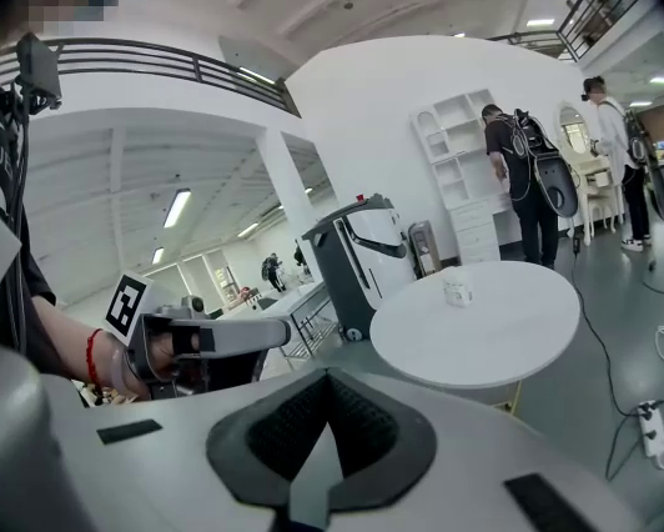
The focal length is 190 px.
(1) Depth reading at pixel 227,179? (in metres)
Solution: Around 2.97 m.
(2) Depth reading at pixel 352,184? (in metres)
Solution: Around 2.61 m.
(3) Depth reading at pixel 464,219? (in metres)
Solution: Around 1.60 m.
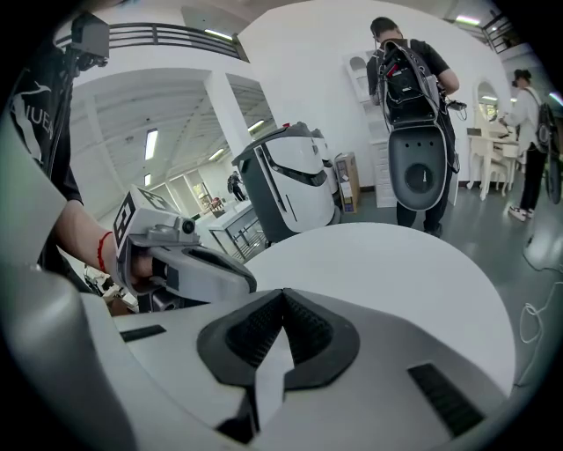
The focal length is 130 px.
(4) Depth reading at pixel 381,241? (in metres)
Solution: Around 0.24 m.
(5) Depth reading at pixel 266,231? (in metres)
Solution: Around 1.34 m.
(6) Depth reading at pixel 282,173? (in metres)
Solution: Around 0.95 m.
